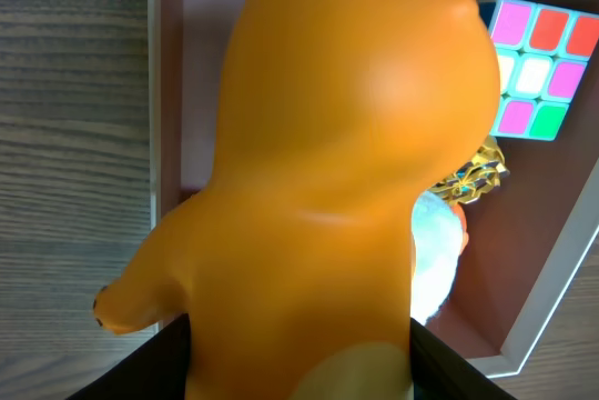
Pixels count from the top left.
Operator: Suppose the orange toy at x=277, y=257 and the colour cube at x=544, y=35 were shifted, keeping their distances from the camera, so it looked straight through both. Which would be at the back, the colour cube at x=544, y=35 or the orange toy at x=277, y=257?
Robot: the colour cube
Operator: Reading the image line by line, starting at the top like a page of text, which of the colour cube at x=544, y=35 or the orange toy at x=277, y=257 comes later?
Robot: the orange toy
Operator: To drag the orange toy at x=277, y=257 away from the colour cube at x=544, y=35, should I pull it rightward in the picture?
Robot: no
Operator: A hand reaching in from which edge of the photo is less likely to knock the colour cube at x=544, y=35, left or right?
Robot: left
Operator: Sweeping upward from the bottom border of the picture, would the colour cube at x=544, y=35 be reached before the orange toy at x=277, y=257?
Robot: no
